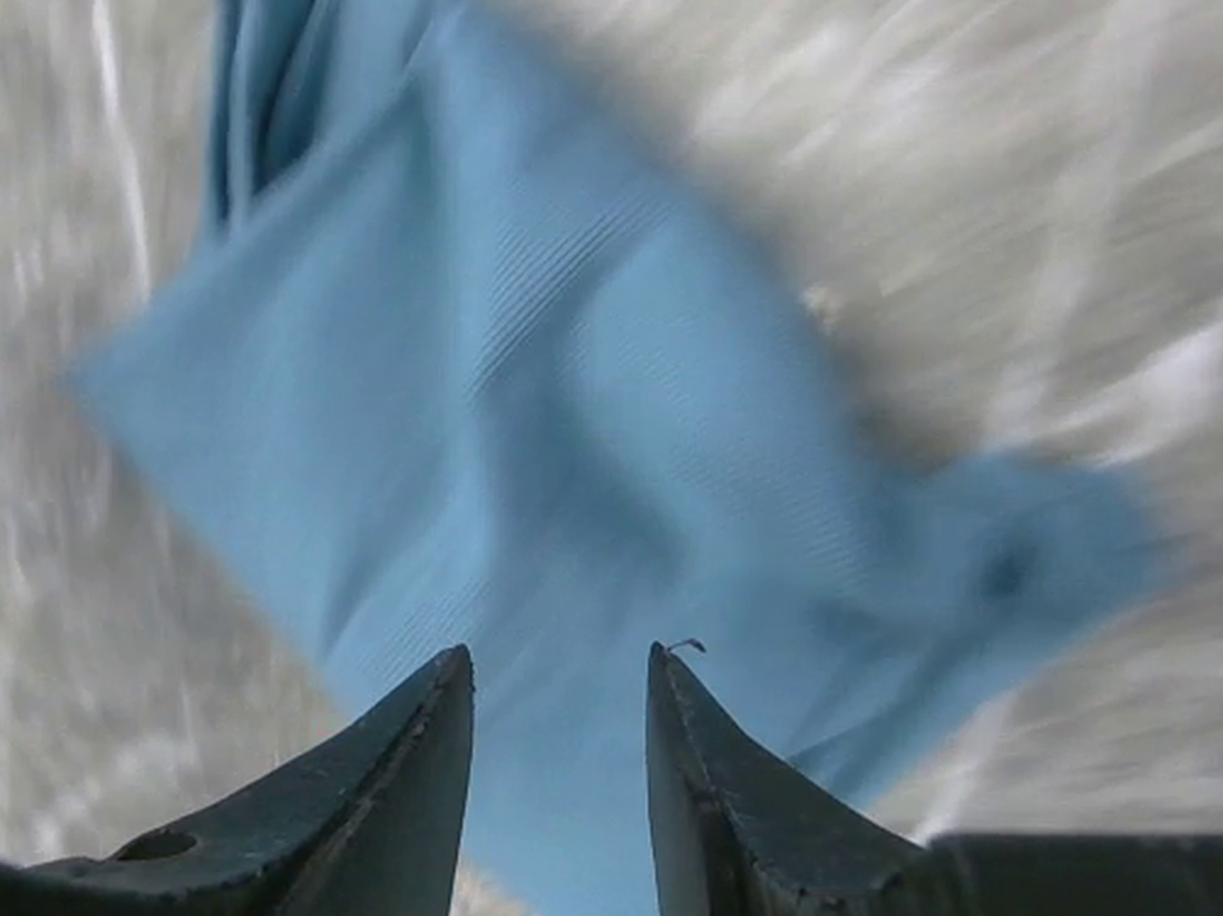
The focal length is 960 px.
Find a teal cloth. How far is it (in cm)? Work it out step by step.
Pixel: (468, 383)
Endpoints: (365, 707), (728, 227)
Size in pixels = sqrt((728 - 365)^2 + (707 - 227)^2) = 602 px
Physical size: about 13.0 cm
Depth = focal length * physical size / size in pixels = 960 * 13.0 / 602 = 20.7 cm
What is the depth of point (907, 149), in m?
0.191
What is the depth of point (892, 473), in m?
0.204
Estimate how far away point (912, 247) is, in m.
0.194
